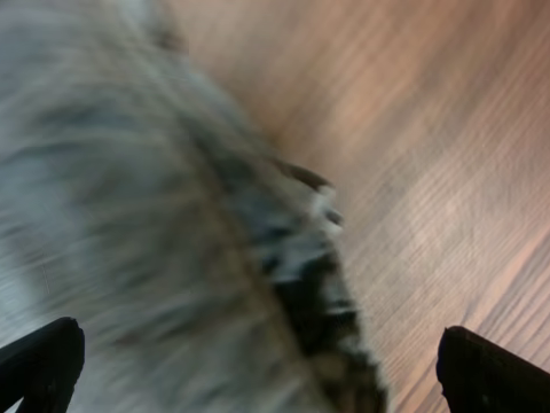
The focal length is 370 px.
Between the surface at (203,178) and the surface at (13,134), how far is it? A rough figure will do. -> approximately 8 cm
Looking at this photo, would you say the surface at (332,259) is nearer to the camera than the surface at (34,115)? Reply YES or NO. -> NO
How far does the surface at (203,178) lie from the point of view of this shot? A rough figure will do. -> approximately 17 cm
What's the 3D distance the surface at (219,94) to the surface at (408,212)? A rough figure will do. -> approximately 11 cm
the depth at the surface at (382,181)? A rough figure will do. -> approximately 18 cm
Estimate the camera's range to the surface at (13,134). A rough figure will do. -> approximately 16 cm
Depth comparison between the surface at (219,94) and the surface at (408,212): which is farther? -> the surface at (408,212)
